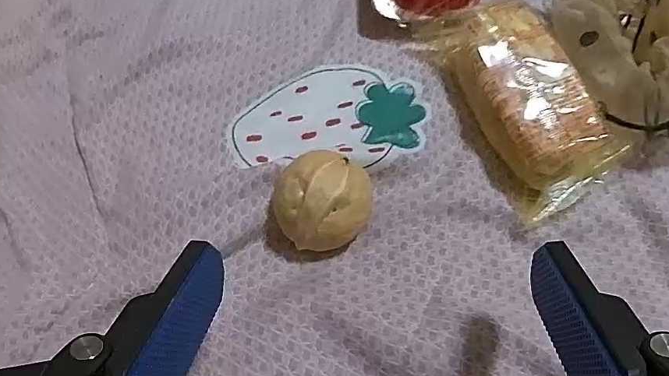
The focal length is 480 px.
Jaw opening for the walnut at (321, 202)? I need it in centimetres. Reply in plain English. Edge to edge, the walnut at (321, 202) spans 3.5 centimetres.
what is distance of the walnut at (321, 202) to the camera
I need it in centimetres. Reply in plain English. The z-distance from the camera to the walnut at (321, 202) is 15.2 centimetres.
